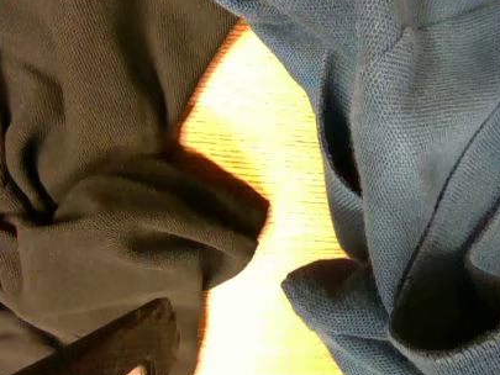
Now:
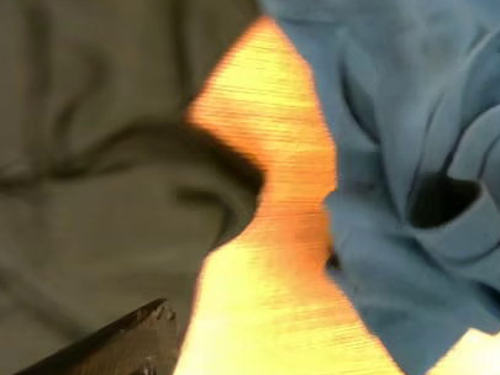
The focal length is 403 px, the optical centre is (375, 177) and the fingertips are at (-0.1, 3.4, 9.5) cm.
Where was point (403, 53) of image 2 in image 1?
[384, 85]
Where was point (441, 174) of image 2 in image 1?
[458, 257]
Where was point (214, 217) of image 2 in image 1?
[194, 266]
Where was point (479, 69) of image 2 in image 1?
out of view
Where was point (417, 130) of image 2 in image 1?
[423, 188]
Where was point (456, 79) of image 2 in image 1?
out of view
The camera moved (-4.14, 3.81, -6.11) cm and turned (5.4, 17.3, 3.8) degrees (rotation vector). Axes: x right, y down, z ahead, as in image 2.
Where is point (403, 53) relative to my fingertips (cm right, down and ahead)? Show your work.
In image 1: (384, 85)
Lens distortion: small
Without the rotation = (384, 85) rotated by (-5.4, -17.3, -3.8) degrees = (255, 125)
Disparity in x = 255 - 403 = -148 px
Pixels from centre = 255 - 375 = -120 px
Depth = (focal length · move right - pixels from centre · move ahead) / disparity = (403 · (-4.14) - (-120) · (-6.11)) / (-148) = (-1668.42 - 733.2) / (-148) = -2401.62 / (-148) = 16.2 cm
Right of the camera = (x - centre x) · depth / focal length = (403 - 375) · 16.2 / 403 = 1.1 cm
Down from the camera = (y - centre y) · depth / focal length = (53 - 177) · 16.2 / 403 = -5.0 cm
From the fingertips = (right, down, depth) - fingertips = (1.1, -5.0, 16.2) - (-0.1, 3.4, 9.5) = (1.2, -8.4, 6.7) cm
Would closing now pinch that exact spot? no
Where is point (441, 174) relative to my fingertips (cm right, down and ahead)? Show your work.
In image 1: (458, 257)
Lens distortion: small
Without the rotation = (458, 257) rotated by (-5.4, -17.3, -3.8) degrees = (342, 294)
Disparity in y = 294 - 174 = 120 px
Pixels from centre = 294 - 177 = 117 px
Depth = (focal length · move down - pixels from centre · move ahead) / disparity = (403 · 3.81 - 117 · (-6.11)) / 120 = (1535.43 - (-714.87)) / 120 = 2250.3 / 120 = 18.8 cm
Right of the camera = (x - centre x) · depth / focal length = (441 - 375) · 18.8 / 403 = 3.1 cm
Down from the camera = (y - centre y) · depth / focal length = (174 - 177) · 18.8 / 403 = -0.1 cm
From the fingertips = (right, down, depth) - fingertips = (3.1, -0.1, 18.8) - (-0.1, 3.4, 9.5) = (3.2, -3.5, 9.3) cm
Would closing now pinch that exact spot? no
